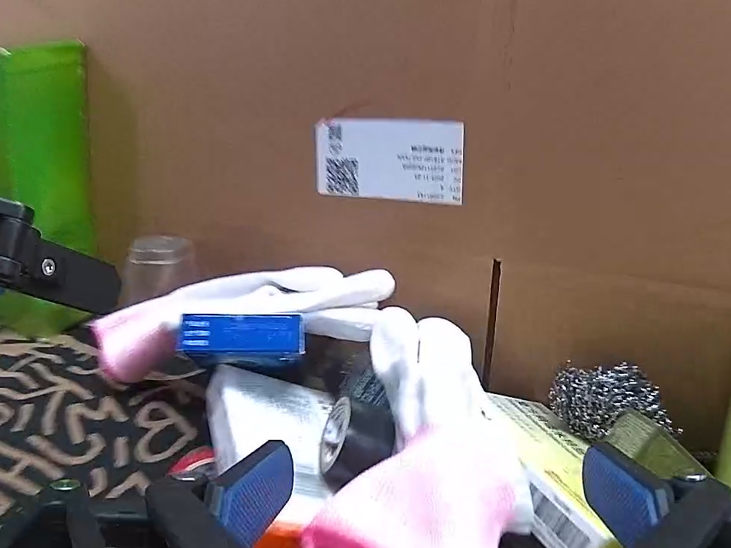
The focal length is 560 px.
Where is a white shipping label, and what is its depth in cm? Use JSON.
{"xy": [365, 158], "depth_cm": 27.2}
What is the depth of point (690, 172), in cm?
22.9
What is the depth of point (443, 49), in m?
0.24
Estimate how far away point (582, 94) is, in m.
0.23
